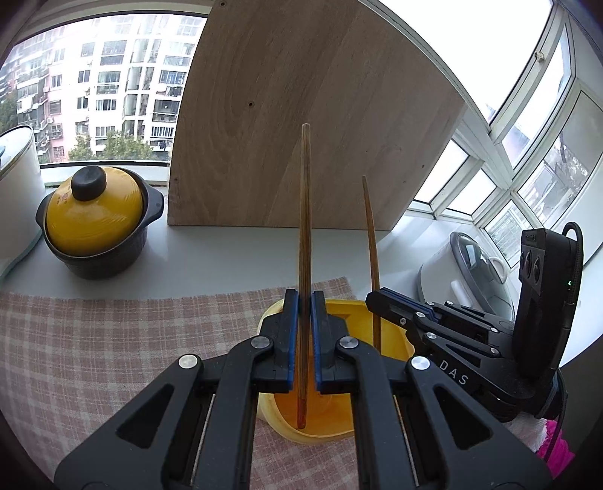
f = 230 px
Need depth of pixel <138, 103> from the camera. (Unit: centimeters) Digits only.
27.2
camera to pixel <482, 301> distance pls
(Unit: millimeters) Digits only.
313
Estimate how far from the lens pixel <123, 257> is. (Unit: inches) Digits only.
8.7
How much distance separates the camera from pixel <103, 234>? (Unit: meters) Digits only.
0.184
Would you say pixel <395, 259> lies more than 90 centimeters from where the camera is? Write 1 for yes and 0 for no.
0
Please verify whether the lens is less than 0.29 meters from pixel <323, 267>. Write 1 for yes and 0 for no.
0
